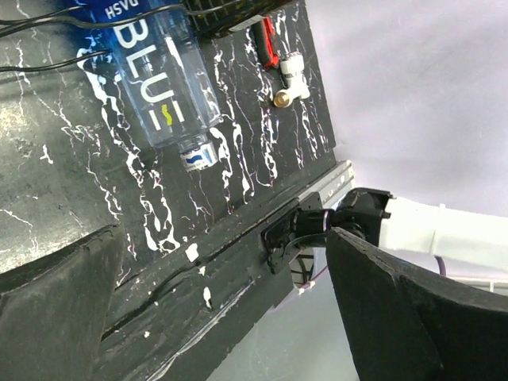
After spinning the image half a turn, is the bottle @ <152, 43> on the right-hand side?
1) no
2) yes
2) yes

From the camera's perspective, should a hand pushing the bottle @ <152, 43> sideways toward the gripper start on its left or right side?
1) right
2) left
2) left

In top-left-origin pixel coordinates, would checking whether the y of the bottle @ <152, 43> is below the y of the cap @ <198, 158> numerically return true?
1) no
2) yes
2) yes

